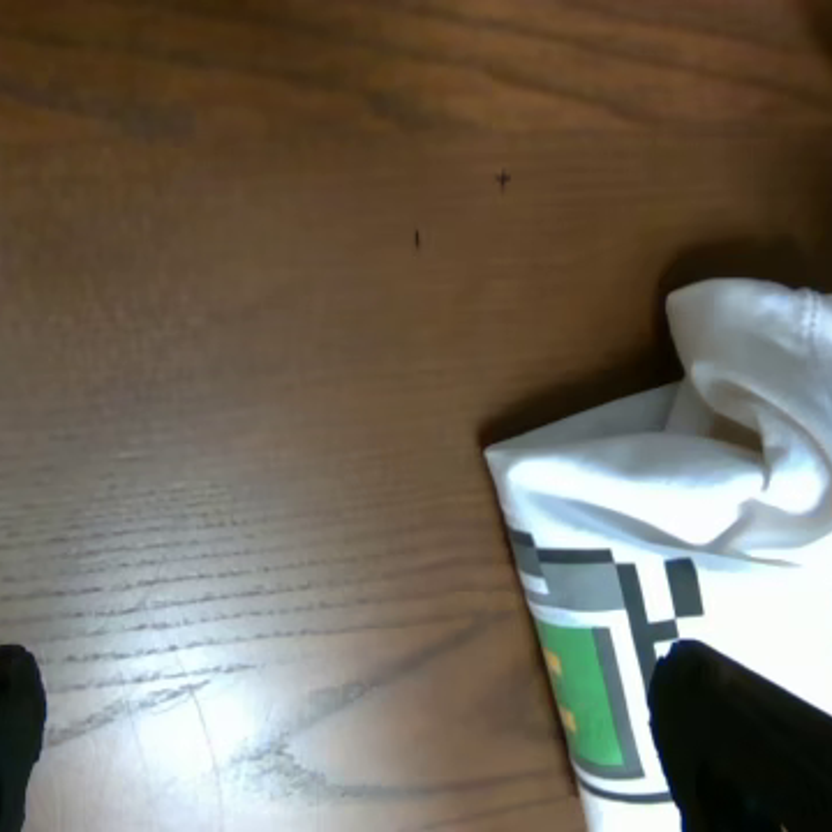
range to the white cloth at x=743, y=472 from gripper tips - 20.1 centimetres
